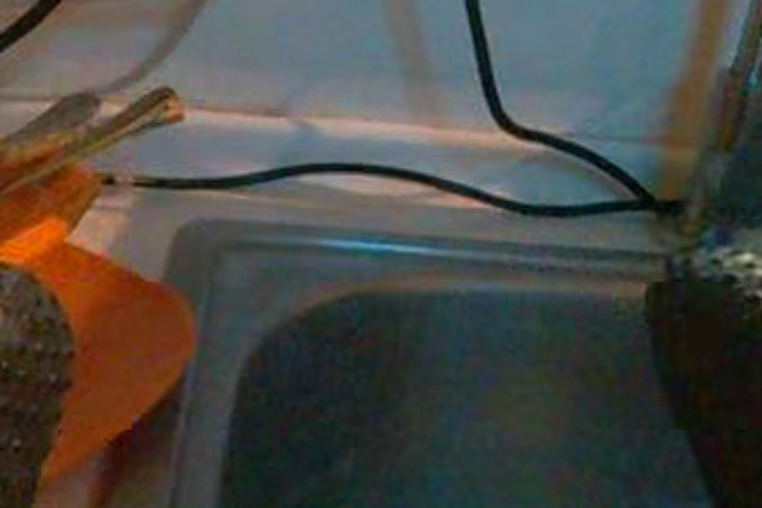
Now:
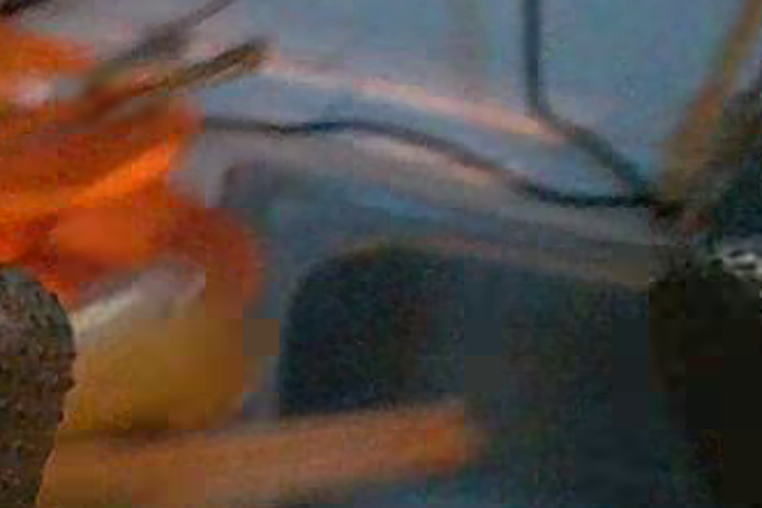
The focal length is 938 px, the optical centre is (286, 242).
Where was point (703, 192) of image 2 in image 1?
[703, 183]
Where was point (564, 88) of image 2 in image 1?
[527, 97]
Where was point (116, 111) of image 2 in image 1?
[22, 181]
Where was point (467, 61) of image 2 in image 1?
[423, 81]
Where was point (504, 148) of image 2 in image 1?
[475, 170]
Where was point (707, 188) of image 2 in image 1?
[707, 178]
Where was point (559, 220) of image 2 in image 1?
[548, 236]
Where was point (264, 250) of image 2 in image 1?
[214, 314]
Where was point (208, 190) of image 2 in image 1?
[154, 257]
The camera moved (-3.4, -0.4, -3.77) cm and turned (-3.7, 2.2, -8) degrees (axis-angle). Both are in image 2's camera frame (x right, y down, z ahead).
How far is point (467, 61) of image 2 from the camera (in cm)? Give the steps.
In image 1: (423, 81)
Lens distortion: small
With the camera's turn undone = (423, 81) rotated by (3.7, -2.2, 8) degrees = (413, 37)
Parallax in x = 413 - 467 = -54 px
Pixels from centre = 413 - 286 = 127 px
Depth = (focal length * move right - pixels from centre * move ahead) / parallax = (938 * (-3.4) - 127 * (-3.77)) / (-54) = (-3189.2 - (-478.79)) / (-54) = -2710.41 / (-54) = 50.2 cm
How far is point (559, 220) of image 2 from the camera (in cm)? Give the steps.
In image 1: (548, 236)
Lens distortion: small
With the camera's turn undone = (548, 236) rotated by (3.7, -2.2, 8) degrees = (512, 210)
Parallax in x = 512 - 559 = -47 px
Pixels from centre = 512 - 286 = 226 px
Depth = (focal length * move right - pixels from centre * move ahead) / parallax = (938 * (-3.4) - 226 * (-3.77)) / (-47) = (-3189.2 - (-852.02)) / (-47) = -2337.18 / (-47) = 49.7 cm
